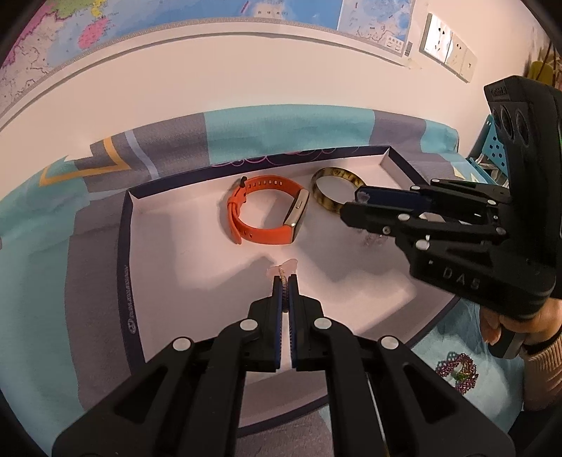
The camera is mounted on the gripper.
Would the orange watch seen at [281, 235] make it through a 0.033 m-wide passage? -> no
